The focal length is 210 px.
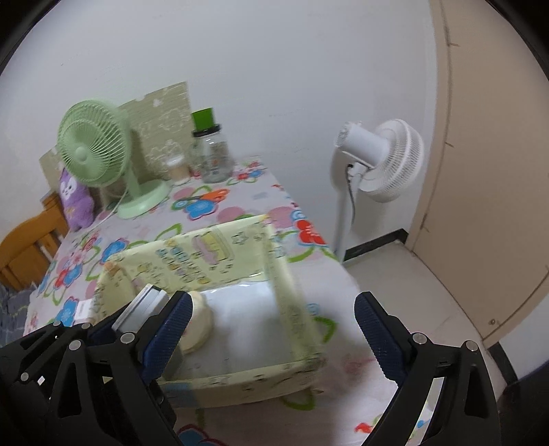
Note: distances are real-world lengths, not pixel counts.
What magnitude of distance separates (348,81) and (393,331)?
30.13 inches

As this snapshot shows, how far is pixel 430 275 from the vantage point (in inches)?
39.65

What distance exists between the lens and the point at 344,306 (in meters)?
0.229

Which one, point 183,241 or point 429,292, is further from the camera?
point 429,292

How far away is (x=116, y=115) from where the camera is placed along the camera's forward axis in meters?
0.279

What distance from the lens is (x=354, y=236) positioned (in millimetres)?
1099

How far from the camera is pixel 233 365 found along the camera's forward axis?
18.3 centimetres

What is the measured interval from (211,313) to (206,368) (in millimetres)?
69

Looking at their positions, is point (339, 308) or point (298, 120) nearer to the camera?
point (339, 308)

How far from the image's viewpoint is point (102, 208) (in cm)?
53.4

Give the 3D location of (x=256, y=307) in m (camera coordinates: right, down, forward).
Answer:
(-0.019, 0.084, 0.235)

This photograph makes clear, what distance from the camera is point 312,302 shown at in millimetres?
239

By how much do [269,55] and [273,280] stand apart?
615 millimetres

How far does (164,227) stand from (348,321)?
37.3 cm

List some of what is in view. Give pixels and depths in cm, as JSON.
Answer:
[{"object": "yellow box", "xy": [220, 260], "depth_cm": 22.5}]

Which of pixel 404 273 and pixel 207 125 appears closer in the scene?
pixel 207 125

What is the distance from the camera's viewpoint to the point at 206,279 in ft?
0.775

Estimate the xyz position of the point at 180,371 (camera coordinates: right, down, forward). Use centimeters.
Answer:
(-9.9, 14.7, 17.6)
